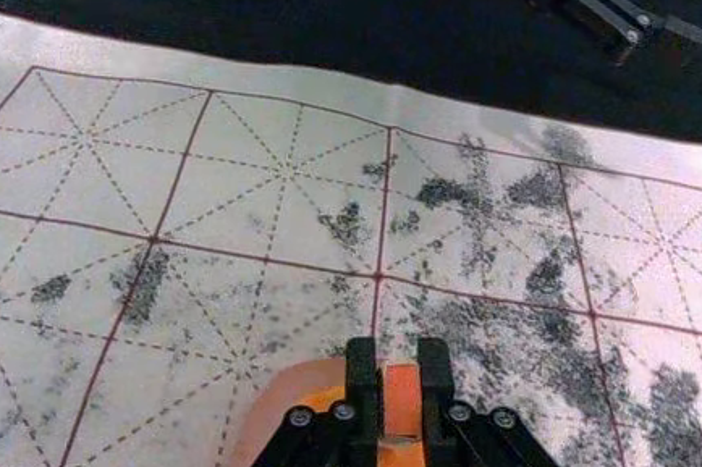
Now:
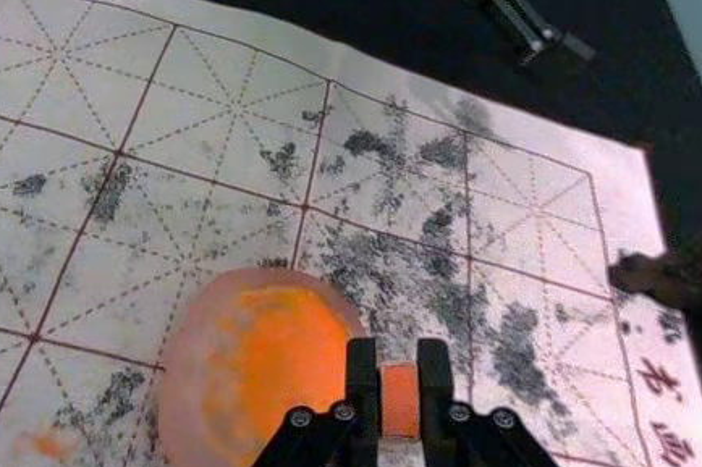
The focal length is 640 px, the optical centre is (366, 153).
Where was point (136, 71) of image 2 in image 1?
[170, 146]
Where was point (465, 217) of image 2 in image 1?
[577, 264]
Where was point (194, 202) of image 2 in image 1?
[245, 287]
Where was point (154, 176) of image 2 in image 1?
[195, 262]
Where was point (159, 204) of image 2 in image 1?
[202, 294]
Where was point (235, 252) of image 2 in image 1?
[298, 342]
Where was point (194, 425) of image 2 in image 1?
out of view
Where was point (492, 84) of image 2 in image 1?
[581, 107]
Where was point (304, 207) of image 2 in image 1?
[377, 277]
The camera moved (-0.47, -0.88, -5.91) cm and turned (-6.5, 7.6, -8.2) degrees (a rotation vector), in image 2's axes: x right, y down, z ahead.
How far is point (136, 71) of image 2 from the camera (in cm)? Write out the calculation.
Match in image 1: (170, 146)
Lens distortion: small
With the camera's turn undone = (170, 146) rotated by (6.5, -7.6, 8.2) degrees = (79, 35)
Parallax in x = 79 - 136 = -57 px
Pixels from centre = 79 - 366 = -287 px
Depth = (focal length * move right - pixels from centre * move ahead) / parallax = (640 * (-0.47) - (-287) * (-5.91)) / (-57) = (-300.8 - 1696.17) / (-57) = -1996.97 / (-57) = 35.0 cm
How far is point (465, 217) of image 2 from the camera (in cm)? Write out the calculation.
Match in image 1: (577, 264)
Lens distortion: small
With the camera's turn undone = (577, 264) rotated by (6.5, -7.6, 8.2) degrees = (472, 210)
Parallax in x = 472 - 465 = 7 px, too small to triangulate
Depth: about 38.1 cm
